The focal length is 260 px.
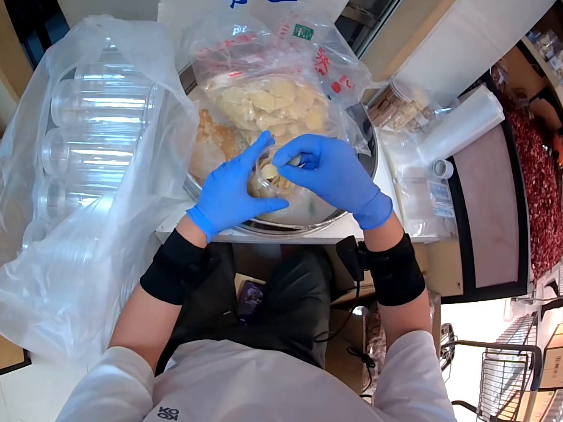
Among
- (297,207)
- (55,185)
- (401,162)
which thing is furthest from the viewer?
(401,162)

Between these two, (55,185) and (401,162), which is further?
(401,162)

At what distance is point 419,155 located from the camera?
68.6 cm

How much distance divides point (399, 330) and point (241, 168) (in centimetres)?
33.1

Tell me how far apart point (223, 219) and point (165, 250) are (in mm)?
93

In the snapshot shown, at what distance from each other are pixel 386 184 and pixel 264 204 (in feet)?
1.34

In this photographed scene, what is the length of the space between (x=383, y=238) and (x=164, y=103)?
14.81 inches

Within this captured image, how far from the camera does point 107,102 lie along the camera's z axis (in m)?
0.31

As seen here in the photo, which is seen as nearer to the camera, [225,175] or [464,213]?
[225,175]

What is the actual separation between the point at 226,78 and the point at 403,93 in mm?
436

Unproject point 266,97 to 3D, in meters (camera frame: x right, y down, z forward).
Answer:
(-0.025, -0.212, 0.455)

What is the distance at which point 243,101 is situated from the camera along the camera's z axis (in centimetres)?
46.4

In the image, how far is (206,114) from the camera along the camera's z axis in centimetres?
52.5

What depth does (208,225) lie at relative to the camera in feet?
1.08

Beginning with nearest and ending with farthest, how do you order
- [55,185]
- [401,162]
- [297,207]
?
[55,185] → [297,207] → [401,162]

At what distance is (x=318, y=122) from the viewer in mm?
521

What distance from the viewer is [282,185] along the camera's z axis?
0.39 metres

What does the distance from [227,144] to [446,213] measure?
0.64 meters

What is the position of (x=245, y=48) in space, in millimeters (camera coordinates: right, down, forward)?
(-74, -382, 517)

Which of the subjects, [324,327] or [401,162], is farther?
[401,162]

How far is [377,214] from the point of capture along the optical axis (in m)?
0.29

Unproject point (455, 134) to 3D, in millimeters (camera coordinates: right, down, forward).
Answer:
(504, -213, 598)

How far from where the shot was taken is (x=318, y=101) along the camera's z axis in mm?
509
